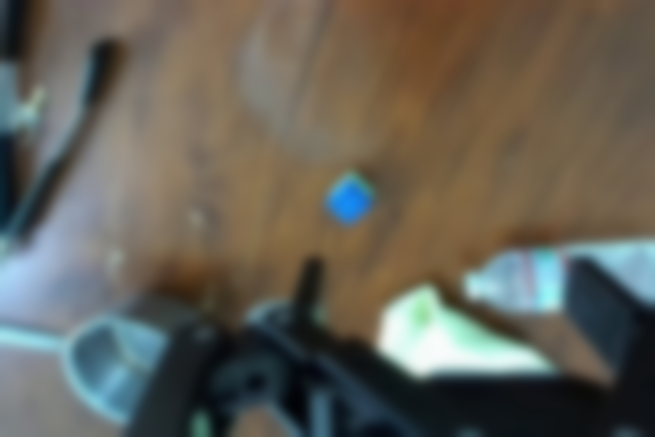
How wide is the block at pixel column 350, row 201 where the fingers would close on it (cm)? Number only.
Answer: 4.4
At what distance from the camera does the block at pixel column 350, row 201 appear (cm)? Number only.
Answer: 44.5
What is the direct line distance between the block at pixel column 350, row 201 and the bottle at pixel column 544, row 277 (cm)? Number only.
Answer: 20.6
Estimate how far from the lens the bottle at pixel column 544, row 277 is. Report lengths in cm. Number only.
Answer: 43.9
